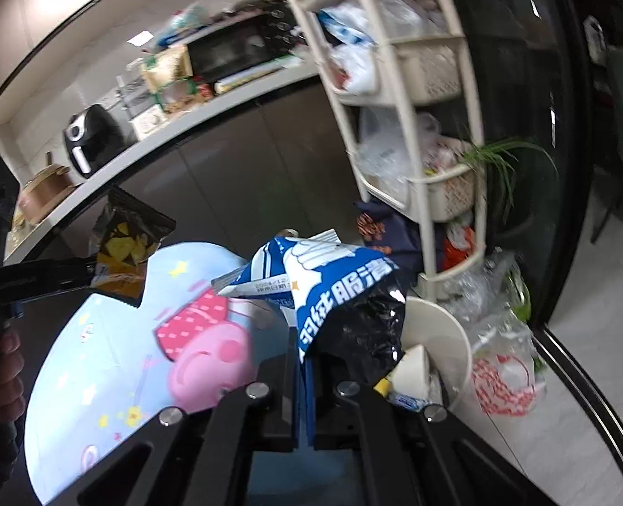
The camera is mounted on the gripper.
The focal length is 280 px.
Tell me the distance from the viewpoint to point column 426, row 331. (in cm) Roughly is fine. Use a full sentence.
Looking through the camera, point column 426, row 331 is about 37 cm away.
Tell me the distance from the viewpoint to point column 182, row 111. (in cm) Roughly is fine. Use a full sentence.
Looking through the camera, point column 182, row 111 is about 84 cm away.
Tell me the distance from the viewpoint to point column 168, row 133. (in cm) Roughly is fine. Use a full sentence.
Looking through the camera, point column 168, row 133 is about 77 cm away.
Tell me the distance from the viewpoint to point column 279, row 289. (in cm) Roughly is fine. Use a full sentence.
Looking through the camera, point column 279, row 289 is about 13 cm away.
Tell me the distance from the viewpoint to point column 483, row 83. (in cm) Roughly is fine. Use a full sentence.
Looking through the camera, point column 483, row 83 is about 46 cm away.
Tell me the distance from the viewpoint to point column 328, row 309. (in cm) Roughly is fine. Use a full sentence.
Looking through the camera, point column 328, row 309 is about 9 cm away.
